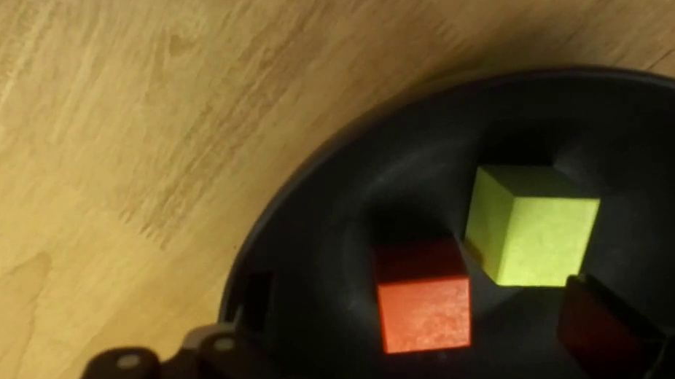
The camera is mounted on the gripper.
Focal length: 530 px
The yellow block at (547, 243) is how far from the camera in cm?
17.7 cm.
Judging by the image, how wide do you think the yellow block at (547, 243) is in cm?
4.0 cm.
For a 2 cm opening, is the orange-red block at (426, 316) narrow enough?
No.
